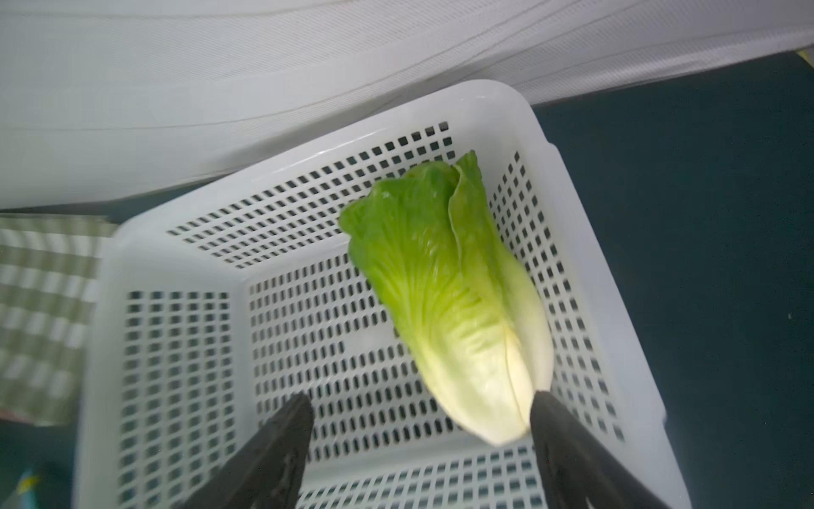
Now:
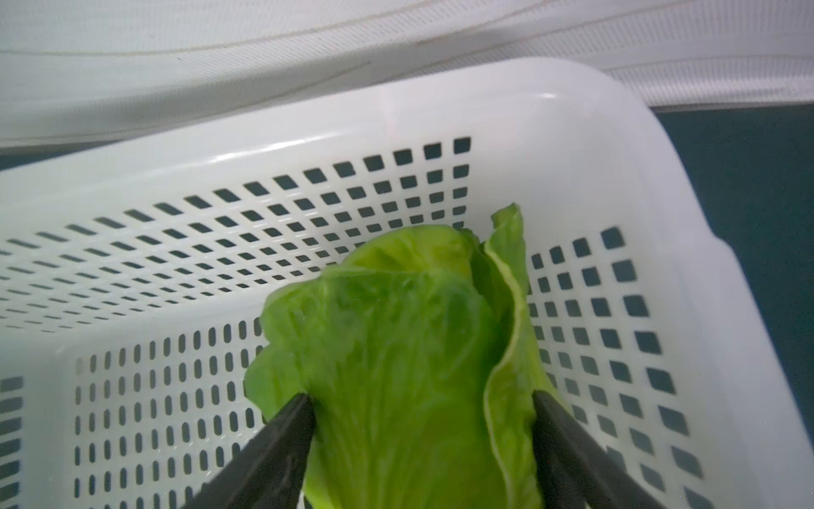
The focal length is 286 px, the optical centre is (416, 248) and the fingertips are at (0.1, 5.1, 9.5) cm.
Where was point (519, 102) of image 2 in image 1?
[466, 101]
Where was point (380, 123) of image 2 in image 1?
[403, 121]
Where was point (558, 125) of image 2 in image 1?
[488, 109]
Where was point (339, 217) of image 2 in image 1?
[388, 178]
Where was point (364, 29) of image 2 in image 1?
[395, 78]
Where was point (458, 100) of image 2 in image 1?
[439, 104]
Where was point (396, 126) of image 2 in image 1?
[411, 121]
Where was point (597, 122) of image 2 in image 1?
[502, 105]
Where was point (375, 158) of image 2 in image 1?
[403, 138]
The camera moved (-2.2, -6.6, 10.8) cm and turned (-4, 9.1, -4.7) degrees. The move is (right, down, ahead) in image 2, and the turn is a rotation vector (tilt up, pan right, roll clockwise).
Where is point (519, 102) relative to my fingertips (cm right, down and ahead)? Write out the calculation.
Same point in image 1: (466, 101)
Lens distortion: small
With the camera's turn undone = (466, 101) rotated by (4, -9.1, 4.7) degrees = (434, 81)
Parallax in x = 434 - 519 = -85 px
Pixels from centre = 434 - 416 = 18 px
Depth = (focal length * move right - pixels from centre * move ahead) / parallax = (286 * (-2.2) - 18 * 10.8) / (-85) = (-629.2 - 194.4) / (-85) = -823.6 / (-85) = 9.7 cm
Right of the camera ~ 3.4 cm
Down from the camera ~ -4.6 cm
From the fingertips = (right, down, depth) - fingertips = (3.4, -4.6, 9.7) - (0.1, 5.1, 9.5) = (3.3, -9.7, 0.2) cm
Between the fingers? no
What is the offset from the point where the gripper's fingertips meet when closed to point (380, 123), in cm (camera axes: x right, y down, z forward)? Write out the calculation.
Same point in image 1: (403, 121)
Lens distortion: small, but non-square pixels can throw off triangulation
Depth by eye ~ 9.2 cm
Right of the camera ~ -1.2 cm
Down from the camera ~ -3.7 cm
From the fingertips = (right, down, depth) - fingertips = (-1.2, -3.7, 9.2) - (0.1, 5.1, 9.5) = (-1.3, -8.8, -0.3) cm
Between the fingers? no
